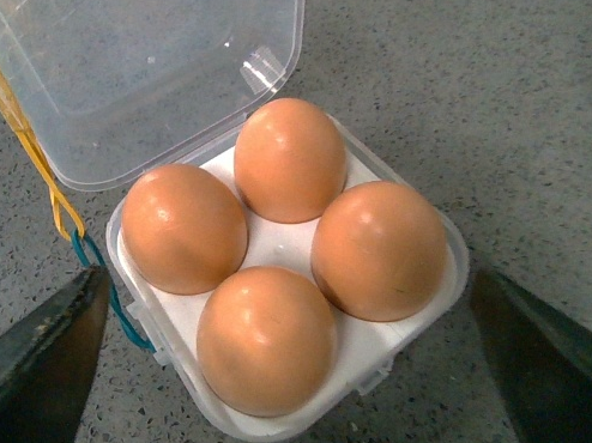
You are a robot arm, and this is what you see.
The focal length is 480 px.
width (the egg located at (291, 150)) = 40 mm
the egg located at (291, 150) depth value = 164 mm
